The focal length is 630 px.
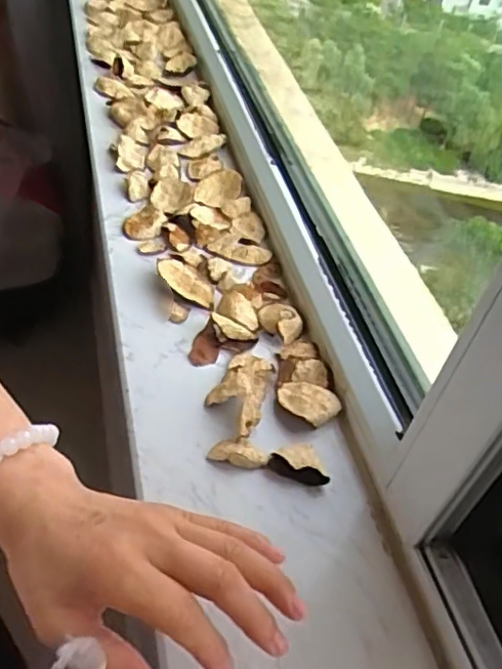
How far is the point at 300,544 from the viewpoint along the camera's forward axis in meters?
0.402

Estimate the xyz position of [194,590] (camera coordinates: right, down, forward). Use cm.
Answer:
(-2.7, 11.9, 29.7)

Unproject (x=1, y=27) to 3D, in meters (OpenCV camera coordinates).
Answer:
(-0.571, -0.704, 1.412)

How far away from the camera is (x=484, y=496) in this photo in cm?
36.5

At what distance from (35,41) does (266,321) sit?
99.4 cm

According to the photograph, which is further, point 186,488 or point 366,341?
point 366,341

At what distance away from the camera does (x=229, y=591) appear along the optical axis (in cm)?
29.3

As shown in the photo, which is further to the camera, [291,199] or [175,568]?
[291,199]

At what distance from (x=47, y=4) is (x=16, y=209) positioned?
15.99 inches

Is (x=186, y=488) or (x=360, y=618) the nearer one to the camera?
(x=360, y=618)

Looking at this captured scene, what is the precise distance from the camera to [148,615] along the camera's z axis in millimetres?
283

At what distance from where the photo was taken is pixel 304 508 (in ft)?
1.374

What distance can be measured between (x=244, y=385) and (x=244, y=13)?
0.773 metres

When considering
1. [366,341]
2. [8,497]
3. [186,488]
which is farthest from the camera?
[366,341]

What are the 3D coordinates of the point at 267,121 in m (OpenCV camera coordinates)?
(0.019, -0.245, 0.721)

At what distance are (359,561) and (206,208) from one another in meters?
0.364

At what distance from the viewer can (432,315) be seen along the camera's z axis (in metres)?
0.639

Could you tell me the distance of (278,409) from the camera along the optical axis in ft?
1.553

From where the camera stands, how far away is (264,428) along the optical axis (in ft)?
1.511

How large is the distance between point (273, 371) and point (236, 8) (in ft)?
2.489

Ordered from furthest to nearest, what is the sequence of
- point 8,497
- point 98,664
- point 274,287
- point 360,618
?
point 274,287
point 360,618
point 8,497
point 98,664

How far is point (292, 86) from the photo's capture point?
2.905 ft
